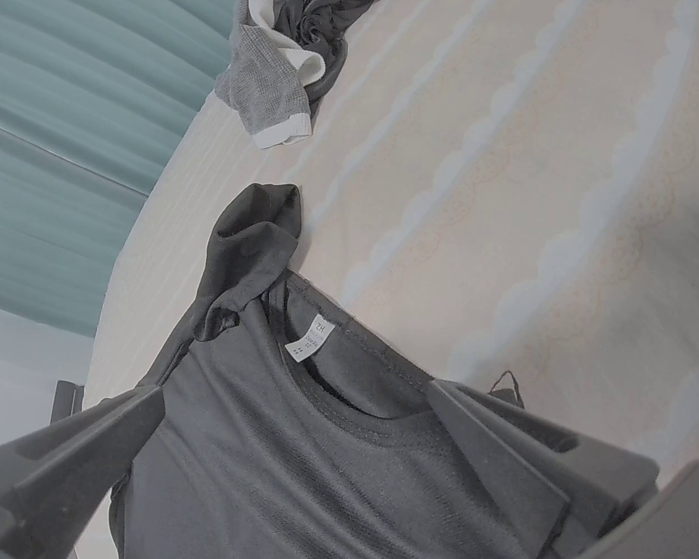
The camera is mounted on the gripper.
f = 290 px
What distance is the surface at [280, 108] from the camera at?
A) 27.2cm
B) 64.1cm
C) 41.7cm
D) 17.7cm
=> A) 27.2cm
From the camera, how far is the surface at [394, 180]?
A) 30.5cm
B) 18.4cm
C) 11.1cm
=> B) 18.4cm
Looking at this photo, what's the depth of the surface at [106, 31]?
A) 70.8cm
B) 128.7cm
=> A) 70.8cm
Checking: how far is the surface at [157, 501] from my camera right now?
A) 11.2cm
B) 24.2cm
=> B) 24.2cm
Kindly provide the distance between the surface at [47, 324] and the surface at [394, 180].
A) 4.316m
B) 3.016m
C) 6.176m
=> B) 3.016m
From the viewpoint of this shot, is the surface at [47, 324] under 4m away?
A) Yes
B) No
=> A) Yes
